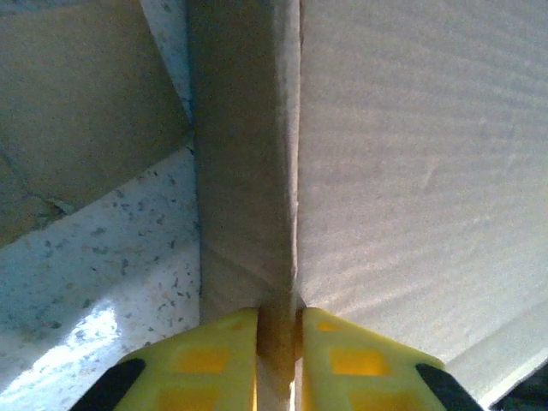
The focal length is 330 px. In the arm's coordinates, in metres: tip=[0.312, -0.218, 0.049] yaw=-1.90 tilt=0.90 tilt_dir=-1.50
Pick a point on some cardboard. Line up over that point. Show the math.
Cardboard: pixel (92, 113)
Spot straight below the gripper: (278, 327)
Gap right in the image ≈ -0.030 m
Gap up in the image ≈ 0.058 m
Image right, in the arm's axes = (cos(yaw), sin(yaw)) = (cos(-1.90), sin(-1.90)) = (-0.323, -0.946)
Image up, in the arm's axes = (-sin(yaw), cos(yaw)) = (0.946, -0.323)
Move = gap right × image right + gap up × image up = -0.030 × (-0.323, -0.946) + 0.058 × (0.946, -0.323) = (0.065, 0.010) m
Goal = tip + move = (0.312, -0.218) + (0.065, 0.010) = (0.377, -0.208) m
Length of the move = √(0.065² + 0.010²) = 0.066 m
Lined up already (within 0.02 m)? 0.066 ≥ 0.02, so no
